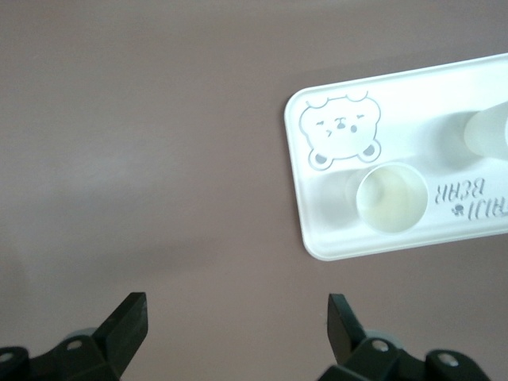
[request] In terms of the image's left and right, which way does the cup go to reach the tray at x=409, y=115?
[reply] Left.
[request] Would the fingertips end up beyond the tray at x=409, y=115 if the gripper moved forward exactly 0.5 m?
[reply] Yes.
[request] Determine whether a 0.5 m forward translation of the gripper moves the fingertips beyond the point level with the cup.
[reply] Yes.
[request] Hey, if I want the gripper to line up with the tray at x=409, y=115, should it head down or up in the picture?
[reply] Up.
